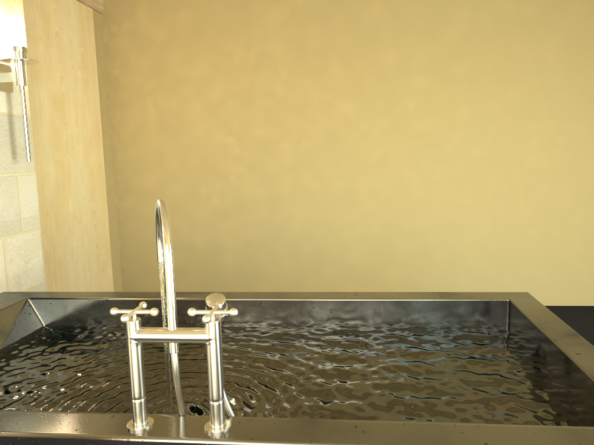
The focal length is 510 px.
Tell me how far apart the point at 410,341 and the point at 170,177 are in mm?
3115

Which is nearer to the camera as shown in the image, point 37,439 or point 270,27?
point 37,439

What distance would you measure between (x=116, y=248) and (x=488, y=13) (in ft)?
11.8

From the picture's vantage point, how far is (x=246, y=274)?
4449mm

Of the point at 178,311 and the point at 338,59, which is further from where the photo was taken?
the point at 338,59

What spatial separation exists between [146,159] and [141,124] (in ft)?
0.96

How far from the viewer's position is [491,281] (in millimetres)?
4219

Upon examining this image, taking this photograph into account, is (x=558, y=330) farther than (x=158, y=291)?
No

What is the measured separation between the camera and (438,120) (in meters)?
4.11

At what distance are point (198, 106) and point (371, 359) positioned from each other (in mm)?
3190

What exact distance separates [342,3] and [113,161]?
233 centimetres

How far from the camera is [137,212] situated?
14.7 ft

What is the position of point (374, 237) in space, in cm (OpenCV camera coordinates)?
(64, 19, 428)

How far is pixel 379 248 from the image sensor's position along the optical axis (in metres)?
4.29

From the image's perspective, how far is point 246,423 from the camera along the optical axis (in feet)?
3.46

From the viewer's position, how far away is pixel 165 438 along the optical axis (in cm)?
101

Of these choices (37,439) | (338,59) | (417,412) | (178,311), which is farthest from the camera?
(338,59)

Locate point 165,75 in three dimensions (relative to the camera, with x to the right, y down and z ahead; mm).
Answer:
(-1108, -1173, 4317)

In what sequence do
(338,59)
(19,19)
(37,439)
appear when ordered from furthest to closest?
1. (338,59)
2. (19,19)
3. (37,439)

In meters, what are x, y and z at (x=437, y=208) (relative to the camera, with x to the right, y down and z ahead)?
(1.15, -0.05, 4.20)

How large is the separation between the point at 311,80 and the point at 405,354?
2.96m

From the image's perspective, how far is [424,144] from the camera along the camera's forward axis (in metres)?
4.15

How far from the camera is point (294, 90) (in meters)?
4.21
